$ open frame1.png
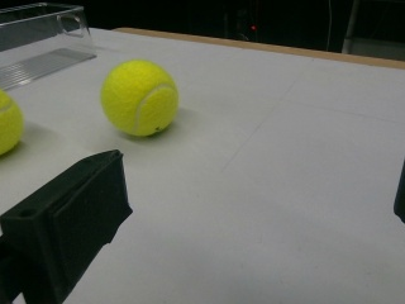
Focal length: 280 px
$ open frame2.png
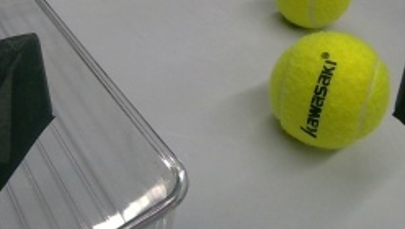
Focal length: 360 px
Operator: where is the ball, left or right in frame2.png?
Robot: Right
